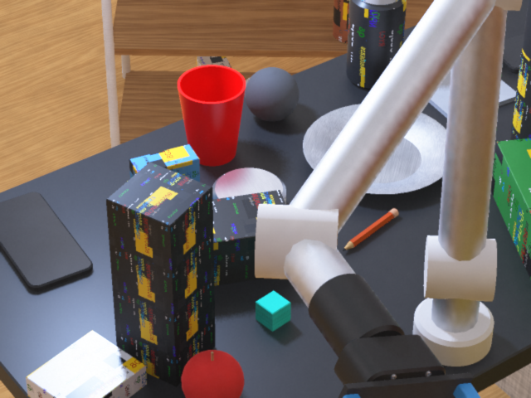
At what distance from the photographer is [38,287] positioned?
5.481 ft

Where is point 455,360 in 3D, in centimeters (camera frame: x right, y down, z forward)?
(19.2, 16.4, 157.9)

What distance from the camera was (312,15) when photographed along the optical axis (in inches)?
127.33

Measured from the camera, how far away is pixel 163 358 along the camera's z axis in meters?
1.55

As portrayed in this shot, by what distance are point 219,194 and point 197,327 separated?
238 millimetres

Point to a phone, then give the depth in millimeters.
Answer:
(40, 243), 1725 millimeters

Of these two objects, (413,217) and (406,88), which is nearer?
(406,88)

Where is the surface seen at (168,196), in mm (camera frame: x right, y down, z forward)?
(-91, -3, 1467)

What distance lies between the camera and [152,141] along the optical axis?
189.0cm

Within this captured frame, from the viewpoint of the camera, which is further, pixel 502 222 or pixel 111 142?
pixel 111 142

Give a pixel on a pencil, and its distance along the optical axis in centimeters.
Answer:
(372, 229), 174.8 centimeters

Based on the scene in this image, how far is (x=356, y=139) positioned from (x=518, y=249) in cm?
45.5

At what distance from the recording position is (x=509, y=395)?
8.952 ft

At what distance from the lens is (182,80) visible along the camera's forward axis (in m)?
1.82

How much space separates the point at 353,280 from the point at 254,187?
0.53 meters

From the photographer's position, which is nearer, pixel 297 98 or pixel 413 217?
pixel 413 217

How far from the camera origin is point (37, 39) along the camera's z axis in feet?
11.89

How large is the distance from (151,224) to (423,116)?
1.837 feet

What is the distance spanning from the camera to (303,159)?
186.3cm
